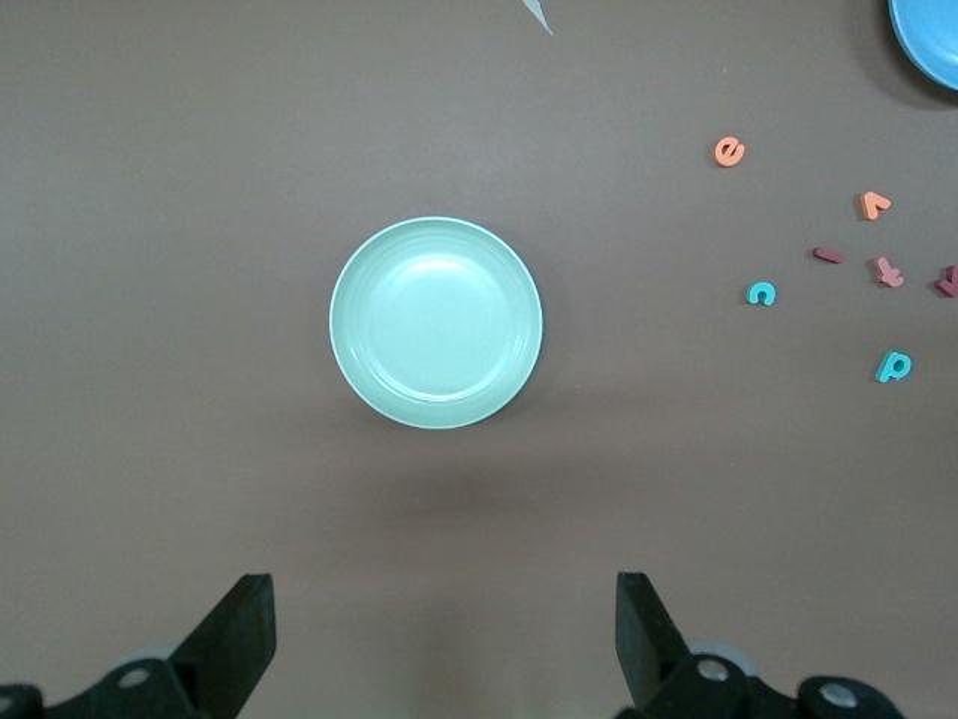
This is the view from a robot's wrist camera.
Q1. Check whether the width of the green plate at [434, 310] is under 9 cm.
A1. No

